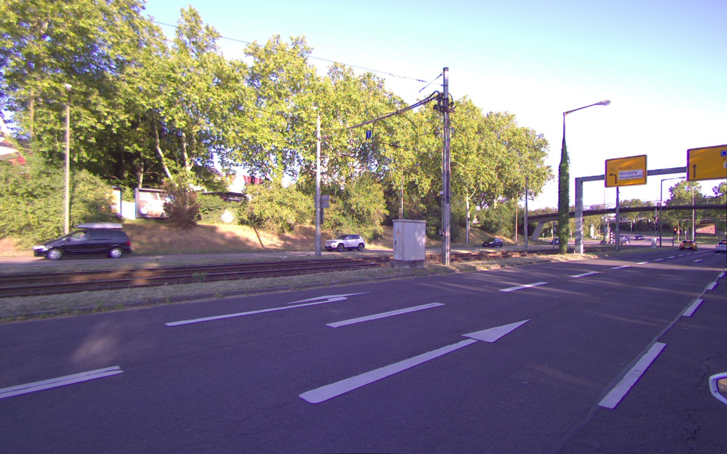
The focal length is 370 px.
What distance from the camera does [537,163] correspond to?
73826 mm

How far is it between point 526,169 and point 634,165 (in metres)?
49.5

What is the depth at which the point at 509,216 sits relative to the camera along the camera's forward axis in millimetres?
75854

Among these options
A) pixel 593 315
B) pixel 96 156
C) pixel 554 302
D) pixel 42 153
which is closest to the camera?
pixel 593 315

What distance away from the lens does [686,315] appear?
725cm

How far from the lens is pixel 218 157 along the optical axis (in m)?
37.1

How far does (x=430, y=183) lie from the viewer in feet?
223

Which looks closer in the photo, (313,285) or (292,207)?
(313,285)

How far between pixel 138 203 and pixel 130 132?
7.20 meters

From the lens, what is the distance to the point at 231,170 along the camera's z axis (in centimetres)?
3942

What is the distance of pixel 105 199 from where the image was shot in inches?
1106

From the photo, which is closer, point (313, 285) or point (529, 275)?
point (313, 285)

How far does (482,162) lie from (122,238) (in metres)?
55.4

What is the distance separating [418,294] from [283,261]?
10.9 metres

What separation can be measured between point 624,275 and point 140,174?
132 feet

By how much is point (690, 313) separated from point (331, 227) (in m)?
40.3

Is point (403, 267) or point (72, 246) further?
point (72, 246)

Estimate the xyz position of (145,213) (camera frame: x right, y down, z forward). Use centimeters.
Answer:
(-2180, -155, 3674)

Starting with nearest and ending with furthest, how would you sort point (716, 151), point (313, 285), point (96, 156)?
point (313, 285) → point (716, 151) → point (96, 156)

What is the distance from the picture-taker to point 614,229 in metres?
36.6

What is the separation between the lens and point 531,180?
72299mm

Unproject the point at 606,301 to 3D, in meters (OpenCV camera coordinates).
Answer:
(5.49, 1.59, 8.54)

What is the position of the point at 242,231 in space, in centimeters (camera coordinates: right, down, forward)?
(-1247, 15, 3741)
